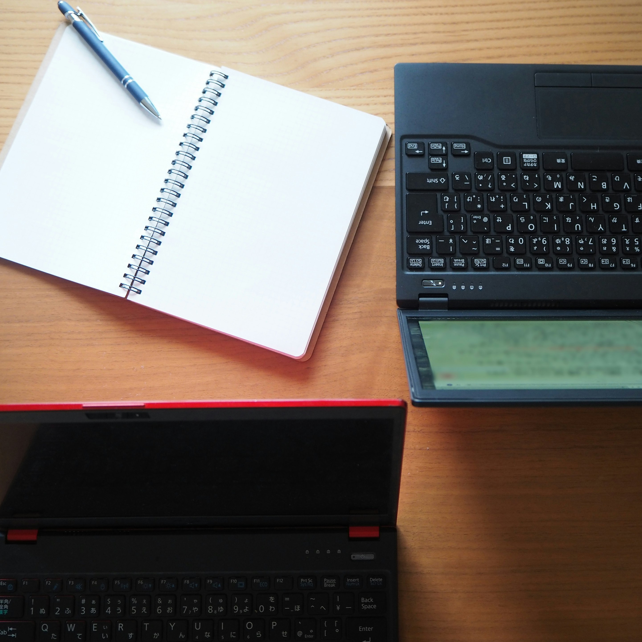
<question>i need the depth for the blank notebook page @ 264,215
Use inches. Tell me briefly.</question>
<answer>26.9 inches.</answer>
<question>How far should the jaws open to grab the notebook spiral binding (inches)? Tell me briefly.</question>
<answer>Around 0.7 inches across.</answer>
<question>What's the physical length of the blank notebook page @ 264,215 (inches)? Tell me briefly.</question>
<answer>My estimate is 8.2 inches.</answer>
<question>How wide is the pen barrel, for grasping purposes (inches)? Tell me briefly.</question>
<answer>0.4 inches, roughly.</answer>
